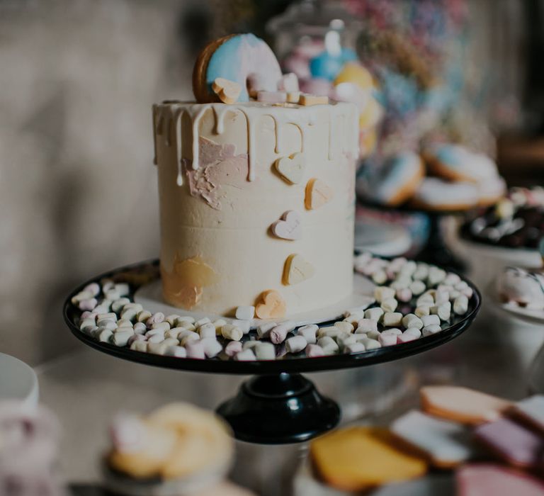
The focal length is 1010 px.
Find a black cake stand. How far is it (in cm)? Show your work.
Position in the image: (270, 382)
Opposite edges: (71, 331), (460, 334)
Span in the image = √((460 - 71)² + (334 - 331)²) = 389 px
True span ≈ 29.4 cm
Depth = focal length · true span / span in the image = 1010 · 29.4 / 389 = 76.3 cm
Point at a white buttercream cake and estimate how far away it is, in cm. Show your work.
Position in the image: (255, 205)
Opposite edges: (253, 103), (259, 315)
Span in the image = √((259 - 253)² + (315 - 103)²) = 212 px
True span ≈ 15.4 cm
Depth = focal length · true span / span in the image = 1010 · 15.4 / 212 = 73.4 cm
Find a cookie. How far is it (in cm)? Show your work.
Position in the image: (363, 459)
Opposite edges: (311, 453), (426, 465)
Span in the image = √((426 - 311)² + (465 - 453)²) = 116 px
True span ≈ 6.7 cm
Depth = focal length · true span / span in the image = 1010 · 6.7 / 116 = 58.3 cm
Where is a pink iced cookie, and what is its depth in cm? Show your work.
Position in the image: (462, 404)
Opposite edges: (421, 397), (507, 408)
Span in the image = √((507 - 421)² + (408 - 397)²) = 87 px
True span ≈ 5.5 cm
Depth = focal length · true span / span in the image = 1010 · 5.5 / 87 = 63.9 cm
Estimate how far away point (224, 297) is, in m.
0.739
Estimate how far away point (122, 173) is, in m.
1.012
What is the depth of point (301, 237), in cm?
73.6
